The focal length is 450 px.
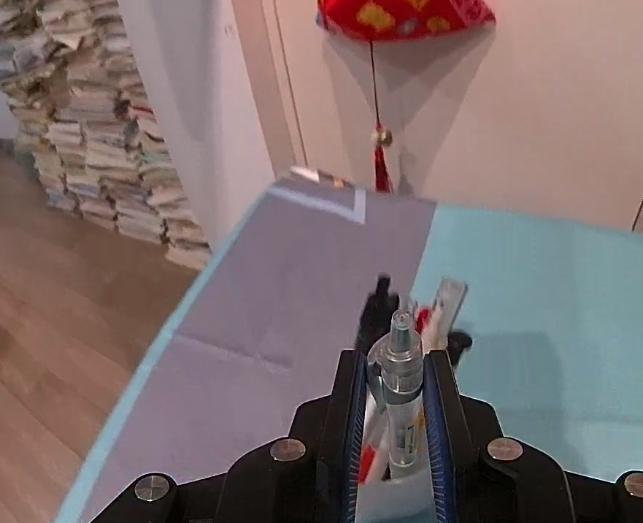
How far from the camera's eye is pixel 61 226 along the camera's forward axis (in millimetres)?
1415

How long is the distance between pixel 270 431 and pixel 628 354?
251mm

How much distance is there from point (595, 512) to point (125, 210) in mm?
1324

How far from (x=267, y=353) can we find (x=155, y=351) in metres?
0.09

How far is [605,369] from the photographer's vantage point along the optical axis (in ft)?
0.83

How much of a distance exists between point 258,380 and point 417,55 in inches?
16.70

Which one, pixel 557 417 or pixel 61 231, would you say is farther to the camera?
pixel 61 231

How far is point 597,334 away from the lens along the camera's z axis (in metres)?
0.27

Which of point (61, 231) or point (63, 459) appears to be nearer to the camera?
point (63, 459)

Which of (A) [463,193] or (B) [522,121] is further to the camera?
(A) [463,193]

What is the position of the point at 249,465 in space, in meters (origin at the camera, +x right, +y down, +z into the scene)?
(-0.014, 0.037, 0.077)

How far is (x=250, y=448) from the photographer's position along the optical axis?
0.27m

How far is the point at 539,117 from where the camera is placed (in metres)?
0.49

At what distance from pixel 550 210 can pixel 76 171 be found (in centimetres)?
126.7

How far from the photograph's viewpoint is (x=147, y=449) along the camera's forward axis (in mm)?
279

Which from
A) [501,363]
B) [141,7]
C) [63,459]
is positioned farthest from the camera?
[63,459]

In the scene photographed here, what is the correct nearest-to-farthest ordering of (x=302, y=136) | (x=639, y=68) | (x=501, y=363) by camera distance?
(x=501, y=363) < (x=639, y=68) < (x=302, y=136)

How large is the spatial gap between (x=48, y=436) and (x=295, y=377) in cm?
93.6

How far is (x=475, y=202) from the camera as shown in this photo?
63.5cm

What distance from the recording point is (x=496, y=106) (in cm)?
50.8

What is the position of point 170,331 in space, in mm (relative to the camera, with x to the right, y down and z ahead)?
(-123, 56, 346)

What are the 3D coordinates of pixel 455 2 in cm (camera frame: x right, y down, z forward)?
(12.5, -25.9, 38.0)

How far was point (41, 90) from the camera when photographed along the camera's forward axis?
3.444 feet
